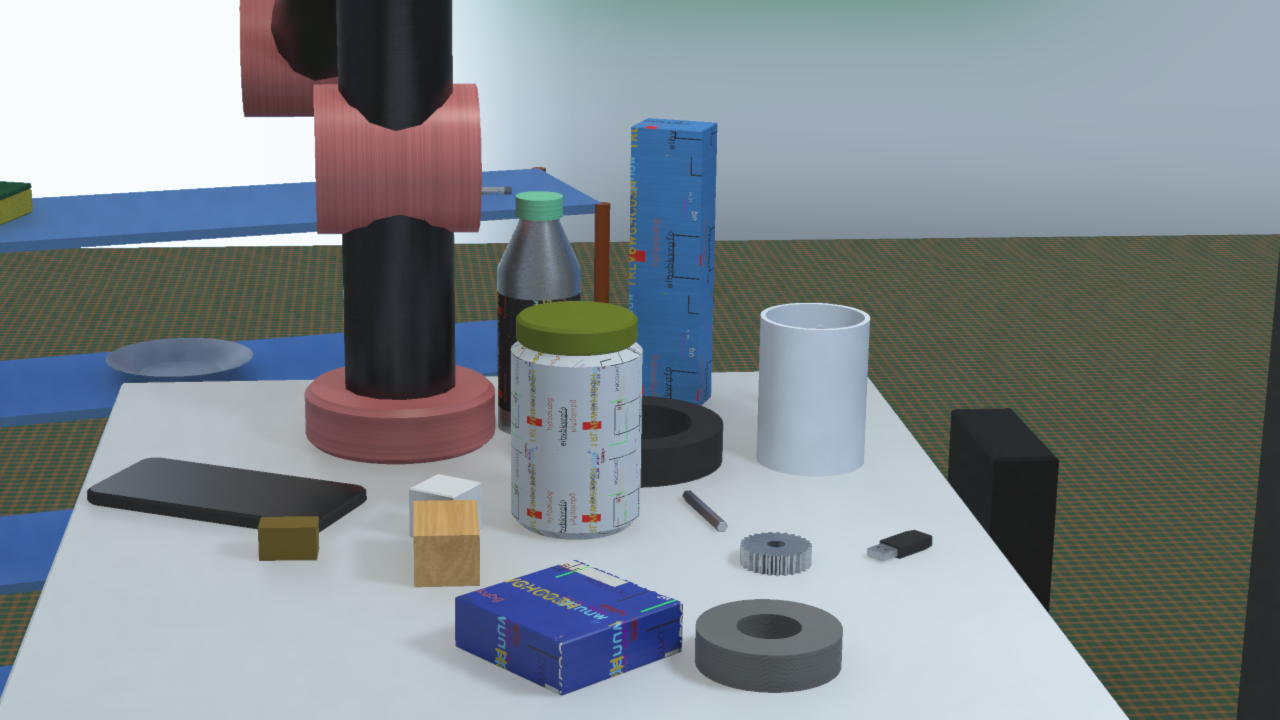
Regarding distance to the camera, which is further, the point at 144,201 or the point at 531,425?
the point at 144,201

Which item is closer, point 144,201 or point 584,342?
point 584,342

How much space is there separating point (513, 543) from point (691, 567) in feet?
0.341

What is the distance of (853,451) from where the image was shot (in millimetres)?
1375

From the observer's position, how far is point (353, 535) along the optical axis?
125.7 centimetres

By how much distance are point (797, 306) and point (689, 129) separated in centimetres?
14.1

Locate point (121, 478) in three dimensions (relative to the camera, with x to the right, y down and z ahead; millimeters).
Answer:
(-305, 70, 1321)

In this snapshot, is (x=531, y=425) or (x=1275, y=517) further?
(x=1275, y=517)

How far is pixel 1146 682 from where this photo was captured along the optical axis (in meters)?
3.176

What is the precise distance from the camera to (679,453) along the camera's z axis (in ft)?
4.414

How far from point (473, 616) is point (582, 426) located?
174mm

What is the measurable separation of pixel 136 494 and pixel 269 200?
4.251 ft

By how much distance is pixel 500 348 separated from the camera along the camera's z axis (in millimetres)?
1435

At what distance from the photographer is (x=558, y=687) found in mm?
1050

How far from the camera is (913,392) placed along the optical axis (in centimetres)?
456.8

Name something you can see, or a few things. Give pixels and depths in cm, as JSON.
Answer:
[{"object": "box", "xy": [568, 626], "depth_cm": 106.3}]

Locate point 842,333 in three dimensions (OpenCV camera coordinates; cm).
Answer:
(12.2, -1.6, 134.7)

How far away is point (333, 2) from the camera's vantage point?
1457 millimetres
